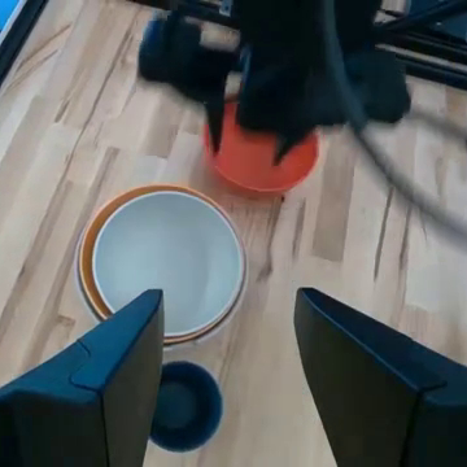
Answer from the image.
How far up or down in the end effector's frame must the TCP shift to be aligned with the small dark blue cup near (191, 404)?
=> 22.7 cm down
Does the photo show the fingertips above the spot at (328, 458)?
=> yes
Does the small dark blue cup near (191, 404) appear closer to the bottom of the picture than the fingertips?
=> yes
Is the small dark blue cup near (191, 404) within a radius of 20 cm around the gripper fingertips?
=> no
